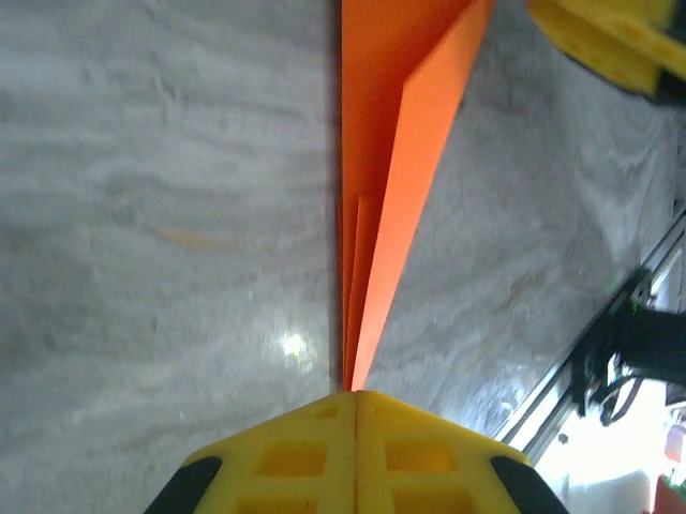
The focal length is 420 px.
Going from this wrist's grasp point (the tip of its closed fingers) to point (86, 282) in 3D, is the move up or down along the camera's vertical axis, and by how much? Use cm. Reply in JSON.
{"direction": "up", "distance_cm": 2.9}

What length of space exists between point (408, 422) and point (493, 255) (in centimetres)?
17.7

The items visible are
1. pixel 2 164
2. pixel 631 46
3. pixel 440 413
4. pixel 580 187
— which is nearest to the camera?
pixel 2 164

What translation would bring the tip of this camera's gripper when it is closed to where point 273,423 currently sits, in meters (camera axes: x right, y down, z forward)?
(-0.015, -0.005, -0.018)

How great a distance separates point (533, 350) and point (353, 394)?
0.239m

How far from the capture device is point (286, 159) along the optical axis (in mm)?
137

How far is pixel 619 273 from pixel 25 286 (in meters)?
0.460

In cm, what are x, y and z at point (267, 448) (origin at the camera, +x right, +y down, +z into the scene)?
(-1.3, 3.2, 6.9)

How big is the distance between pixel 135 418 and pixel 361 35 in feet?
0.458

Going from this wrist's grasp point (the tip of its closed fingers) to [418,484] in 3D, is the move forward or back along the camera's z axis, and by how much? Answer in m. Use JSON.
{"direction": "back", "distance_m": 0.035}

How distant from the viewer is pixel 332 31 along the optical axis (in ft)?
0.468

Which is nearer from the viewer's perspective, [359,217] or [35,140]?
[35,140]

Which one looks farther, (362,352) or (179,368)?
(362,352)

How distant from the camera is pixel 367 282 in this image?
0.155m

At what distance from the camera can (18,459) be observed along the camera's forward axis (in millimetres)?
97

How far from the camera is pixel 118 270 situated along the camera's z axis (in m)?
0.106

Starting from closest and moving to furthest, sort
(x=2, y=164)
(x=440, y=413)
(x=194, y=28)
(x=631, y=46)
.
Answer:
(x=2, y=164) → (x=194, y=28) → (x=631, y=46) → (x=440, y=413)

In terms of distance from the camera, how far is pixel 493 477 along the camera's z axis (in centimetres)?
5.8

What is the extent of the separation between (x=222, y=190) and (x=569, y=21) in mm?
144

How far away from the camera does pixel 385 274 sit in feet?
0.540

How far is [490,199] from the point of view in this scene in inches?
8.89

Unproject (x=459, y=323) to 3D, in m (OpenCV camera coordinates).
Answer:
(0.058, 0.035, 0.219)

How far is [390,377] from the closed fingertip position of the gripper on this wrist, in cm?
9.6

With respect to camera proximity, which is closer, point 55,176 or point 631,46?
point 55,176

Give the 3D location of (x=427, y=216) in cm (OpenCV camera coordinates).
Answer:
(3.5, -1.8, 19.0)

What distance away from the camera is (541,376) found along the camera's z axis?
30.3 cm

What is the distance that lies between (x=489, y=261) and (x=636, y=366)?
0.833ft
